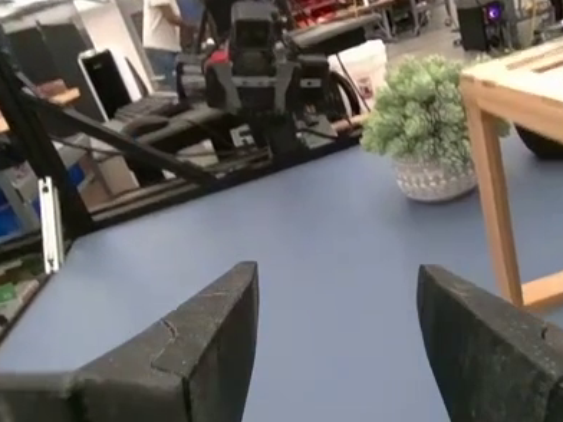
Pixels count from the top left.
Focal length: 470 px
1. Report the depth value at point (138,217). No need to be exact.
Approximately 84cm.
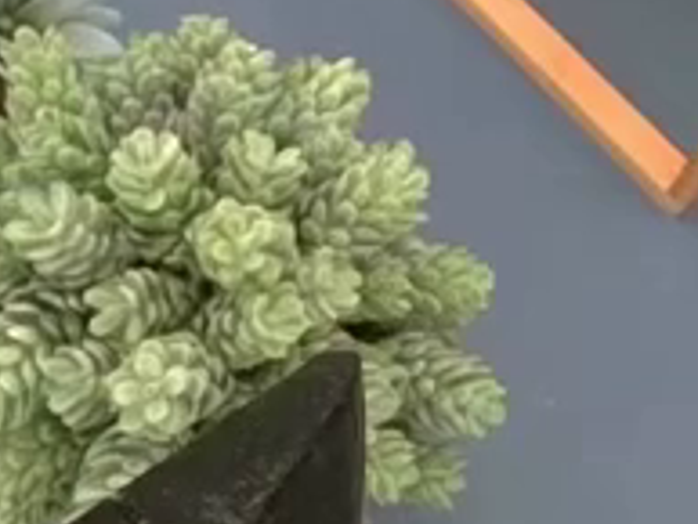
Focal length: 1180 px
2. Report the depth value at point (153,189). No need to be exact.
Approximately 26cm.
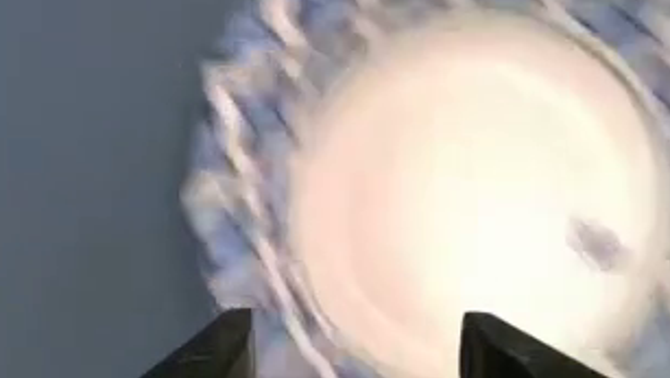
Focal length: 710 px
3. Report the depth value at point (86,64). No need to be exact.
Approximately 24cm.
